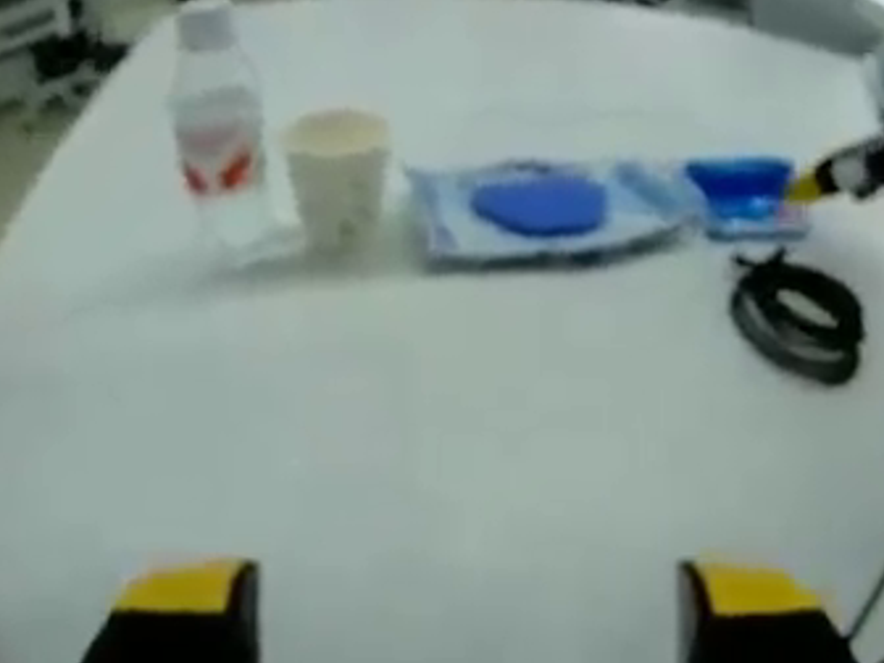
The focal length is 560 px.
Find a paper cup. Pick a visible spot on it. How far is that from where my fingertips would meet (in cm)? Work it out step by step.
Where the fingertips would meet: pixel (452, 553), depth ≈ 12.4 cm
Paper cup: pixel (332, 148), depth ≈ 32.0 cm
Ahead = object depth - fingertip depth = 32.0 - 12.4 = 19.6 cm
Right of the fingertips ≈ -7.7 cm
Down from the fingertips ≈ -16.5 cm
Total distance = sqrt(ahead^2 + right^2 + down^2) = sqrt(19.6^2 + (-7.7)^2 + (-16.5)^2) = 26.8 cm
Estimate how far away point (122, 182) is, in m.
0.422
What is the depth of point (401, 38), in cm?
71.8
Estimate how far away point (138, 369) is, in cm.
28.7
